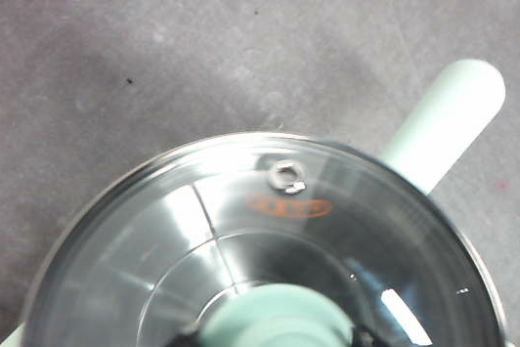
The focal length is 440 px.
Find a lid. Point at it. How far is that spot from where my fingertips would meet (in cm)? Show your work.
Where the fingertips would meet: at (279, 341), depth ≈ 12.3 cm
Lid: at (226, 217), depth ≈ 16.7 cm
Forward = object depth - fingertip depth = 16.7 - 12.3 = 4.4 cm
Right of the fingertips ≈ -2.0 cm
Down from the fingertips ≈ -3.6 cm
Total distance = √(forward² + right² + down²) = √(4.4² + (-2.0)² + (-3.6)²) = 6.0 cm
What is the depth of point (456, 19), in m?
0.34
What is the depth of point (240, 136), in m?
0.15
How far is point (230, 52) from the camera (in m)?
0.32
